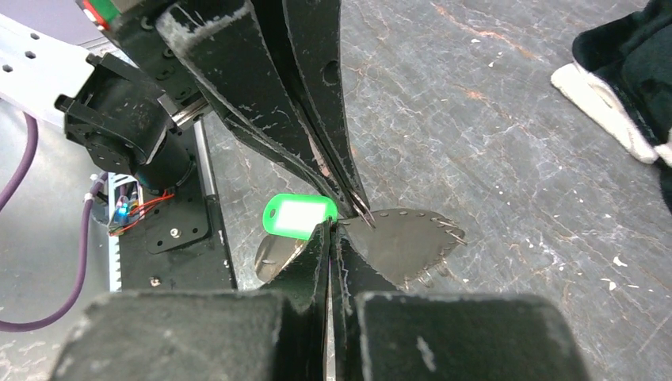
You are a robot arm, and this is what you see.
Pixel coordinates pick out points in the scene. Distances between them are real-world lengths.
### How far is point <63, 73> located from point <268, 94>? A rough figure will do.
0.26 metres

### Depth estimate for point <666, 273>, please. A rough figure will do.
0.31 metres

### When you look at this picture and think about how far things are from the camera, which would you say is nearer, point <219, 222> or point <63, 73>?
Point <63, 73>

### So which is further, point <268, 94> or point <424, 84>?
Point <424, 84>

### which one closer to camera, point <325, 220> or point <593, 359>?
Point <325, 220>

